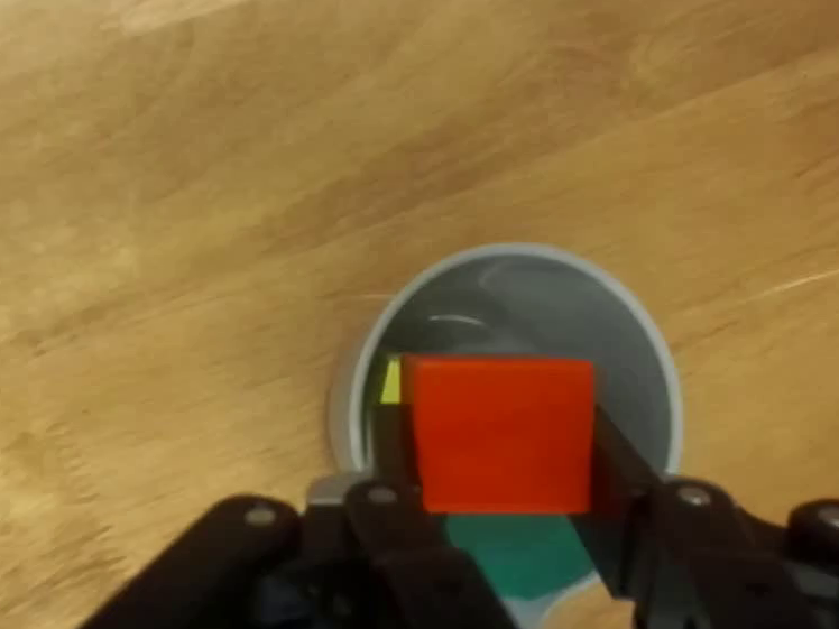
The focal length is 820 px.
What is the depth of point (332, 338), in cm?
24.9
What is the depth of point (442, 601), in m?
0.094
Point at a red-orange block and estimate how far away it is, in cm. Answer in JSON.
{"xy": [507, 435], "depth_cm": 15.6}
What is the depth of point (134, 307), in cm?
23.7
